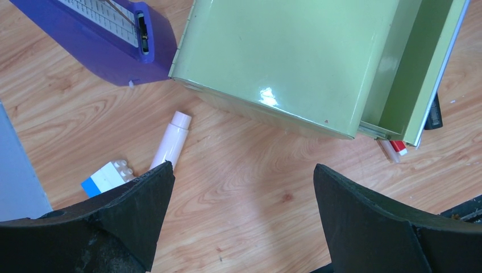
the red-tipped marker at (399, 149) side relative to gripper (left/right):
right
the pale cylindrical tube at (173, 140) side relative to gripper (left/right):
left
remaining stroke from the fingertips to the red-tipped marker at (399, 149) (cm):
13
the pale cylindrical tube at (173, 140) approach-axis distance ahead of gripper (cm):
14
